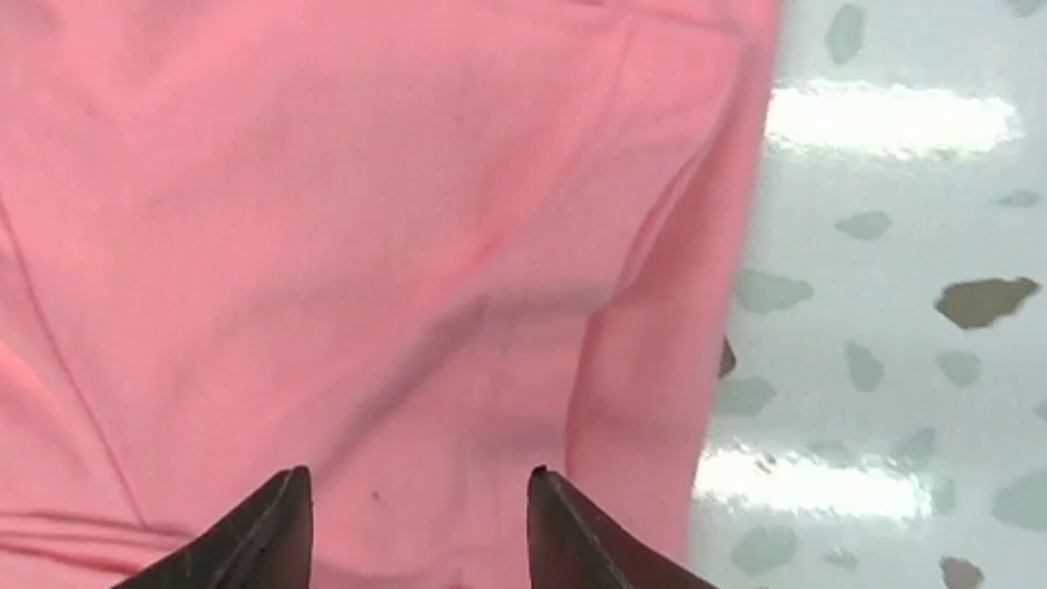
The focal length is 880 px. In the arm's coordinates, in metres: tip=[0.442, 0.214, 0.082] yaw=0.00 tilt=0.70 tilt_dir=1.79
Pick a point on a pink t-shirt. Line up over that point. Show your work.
Pink t-shirt: at (341, 161)
Spot straight below the gripper: (466, 411)
Error right in the image: about -0.030 m
Error up in the image: about 0.058 m
Image right, in the arm's axes = (cos(yaw), sin(yaw)) = (cos(0.00), sin(0.00)) = (1.000, 0.000)
Image up, in the arm's axes = (-sin(yaw), cos(yaw)) = (0.000, 1.000)
Move = error right * image right + error up * image up = -0.030 * (1.000, 0.000) + 0.058 * (0.000, 1.000) = (-0.030, 0.058) m
Target = tip + move = (0.442, 0.214) + (-0.030, 0.058) = (0.412, 0.272) m
Distance to move = sqrt((-0.030)^2 + 0.058^2) = 0.065 m
Lined up already (within 0.02 m)? 0.065 >= 0.02, so no
